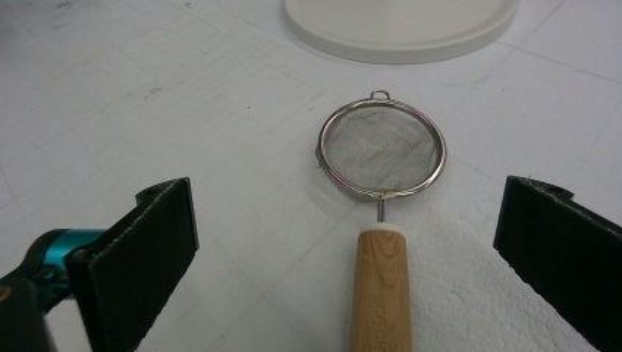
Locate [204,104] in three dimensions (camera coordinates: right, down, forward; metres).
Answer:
(-0.077, -0.052, 0.233)

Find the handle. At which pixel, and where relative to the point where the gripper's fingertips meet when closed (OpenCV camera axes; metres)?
[380,286], offset (0.019, 0.038, 0.015)

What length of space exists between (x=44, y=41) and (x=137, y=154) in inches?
8.78

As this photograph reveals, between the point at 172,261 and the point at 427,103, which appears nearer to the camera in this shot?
the point at 172,261

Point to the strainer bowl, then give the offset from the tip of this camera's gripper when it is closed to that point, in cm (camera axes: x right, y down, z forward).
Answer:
[382, 147], offset (3.4, -2.3, 7.9)

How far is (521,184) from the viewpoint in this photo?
0.081 metres

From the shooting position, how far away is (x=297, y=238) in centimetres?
16.0

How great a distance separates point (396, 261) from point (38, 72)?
0.343m

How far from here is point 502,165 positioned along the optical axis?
0.175m

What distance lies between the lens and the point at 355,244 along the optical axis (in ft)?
0.510

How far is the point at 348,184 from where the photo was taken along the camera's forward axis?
0.551 feet

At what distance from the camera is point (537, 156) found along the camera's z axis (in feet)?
0.577

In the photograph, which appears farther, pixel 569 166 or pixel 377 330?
pixel 569 166

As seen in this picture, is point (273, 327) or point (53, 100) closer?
point (273, 327)

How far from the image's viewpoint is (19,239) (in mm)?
177

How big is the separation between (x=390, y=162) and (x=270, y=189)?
0.071m

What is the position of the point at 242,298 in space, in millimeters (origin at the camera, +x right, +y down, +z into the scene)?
(-31, 56, 145)

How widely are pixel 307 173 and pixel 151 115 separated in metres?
0.131

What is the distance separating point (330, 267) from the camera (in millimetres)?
149
